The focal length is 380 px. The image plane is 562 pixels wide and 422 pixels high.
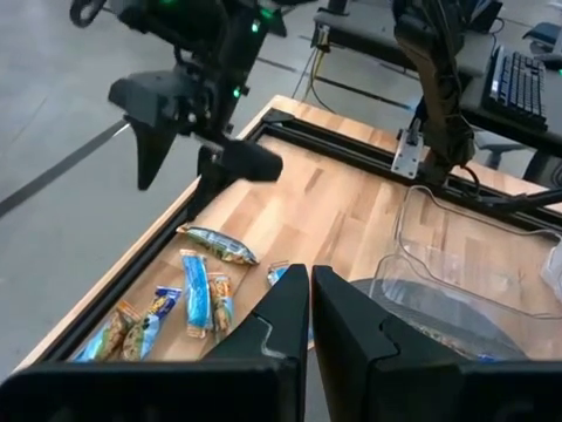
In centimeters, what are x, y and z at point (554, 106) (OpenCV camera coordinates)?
(70.3, -27.0, 98.0)

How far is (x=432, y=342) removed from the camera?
0.209ft

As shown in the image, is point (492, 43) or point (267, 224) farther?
point (492, 43)

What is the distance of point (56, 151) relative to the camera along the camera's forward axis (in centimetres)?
192.3

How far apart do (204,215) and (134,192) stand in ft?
4.297

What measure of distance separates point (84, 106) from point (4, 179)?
0.706 metres

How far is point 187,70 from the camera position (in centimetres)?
34.8

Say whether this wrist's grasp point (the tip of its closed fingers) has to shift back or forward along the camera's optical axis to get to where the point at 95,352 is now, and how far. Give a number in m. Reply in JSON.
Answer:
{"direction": "forward", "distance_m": 0.314}

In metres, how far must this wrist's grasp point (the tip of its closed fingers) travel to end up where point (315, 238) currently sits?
0.528

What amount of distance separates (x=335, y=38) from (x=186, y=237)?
723 mm

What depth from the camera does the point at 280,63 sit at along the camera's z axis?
2914 millimetres

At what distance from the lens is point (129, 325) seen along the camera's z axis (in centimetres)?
45.8

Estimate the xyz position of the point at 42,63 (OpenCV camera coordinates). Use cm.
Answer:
(-158.3, -97.6, 247.7)

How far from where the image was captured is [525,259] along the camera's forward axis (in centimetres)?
67.8

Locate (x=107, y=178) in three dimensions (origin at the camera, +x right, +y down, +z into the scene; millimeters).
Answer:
(-854, -158, 1842)

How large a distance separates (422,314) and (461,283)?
10.9 cm

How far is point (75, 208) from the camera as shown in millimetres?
1680

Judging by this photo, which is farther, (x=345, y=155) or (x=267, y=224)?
(x=345, y=155)

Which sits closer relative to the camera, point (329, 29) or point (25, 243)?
point (329, 29)

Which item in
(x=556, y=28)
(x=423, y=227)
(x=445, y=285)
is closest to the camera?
(x=445, y=285)

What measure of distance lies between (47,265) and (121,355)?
1.259 metres

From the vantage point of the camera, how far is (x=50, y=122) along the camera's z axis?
6.836ft

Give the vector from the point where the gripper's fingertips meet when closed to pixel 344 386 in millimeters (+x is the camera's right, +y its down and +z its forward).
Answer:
(4, 13, -38)

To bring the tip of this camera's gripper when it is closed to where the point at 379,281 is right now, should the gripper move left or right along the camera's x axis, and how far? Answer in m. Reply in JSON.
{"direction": "right", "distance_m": 0.145}

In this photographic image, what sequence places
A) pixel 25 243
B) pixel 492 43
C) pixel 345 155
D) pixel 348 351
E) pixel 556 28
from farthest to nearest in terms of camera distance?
pixel 556 28, pixel 25 243, pixel 492 43, pixel 345 155, pixel 348 351

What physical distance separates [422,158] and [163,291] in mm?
594

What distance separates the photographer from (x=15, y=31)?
2741mm
